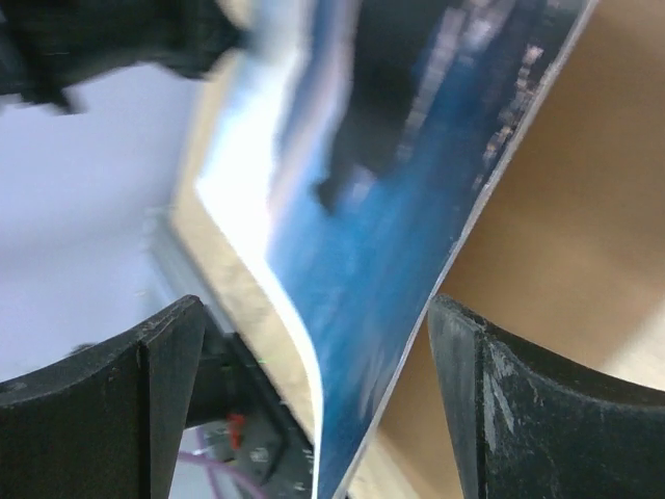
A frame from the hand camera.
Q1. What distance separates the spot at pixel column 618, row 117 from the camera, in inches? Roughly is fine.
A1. 8in.

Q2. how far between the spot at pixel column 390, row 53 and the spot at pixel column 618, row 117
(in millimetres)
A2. 149mm.

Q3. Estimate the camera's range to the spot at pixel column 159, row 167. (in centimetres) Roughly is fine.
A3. 60cm.

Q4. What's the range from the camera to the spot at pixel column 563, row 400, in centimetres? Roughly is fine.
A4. 7cm.

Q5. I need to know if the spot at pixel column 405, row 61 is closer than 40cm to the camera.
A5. Yes.

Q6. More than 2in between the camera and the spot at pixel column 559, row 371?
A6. Yes.

